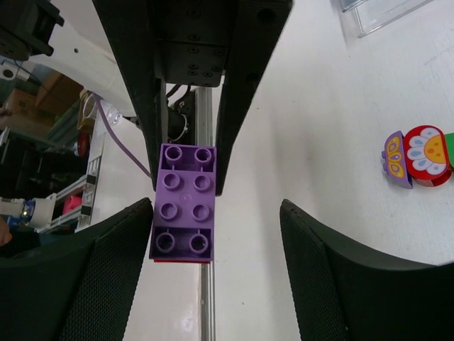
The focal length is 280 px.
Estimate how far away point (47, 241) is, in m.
0.98
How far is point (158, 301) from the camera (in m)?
0.56
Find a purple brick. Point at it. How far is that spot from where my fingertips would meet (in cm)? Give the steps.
Where the fingertips would meet: at (215, 205), depth ~ 14.9 cm
Purple brick: at (183, 224), depth ~ 14.2 cm
Ahead = object depth - fingertip depth = 14.2 - 14.9 = -0.7 cm
Right of the fingertips ~ -1.6 cm
Down from the fingertips ~ 0.9 cm
Distance = sqrt(ahead**2 + right**2 + down**2) = sqrt((-0.7)**2 + (-1.6)**2 + 0.9**2) = 2.0 cm
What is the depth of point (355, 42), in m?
0.43
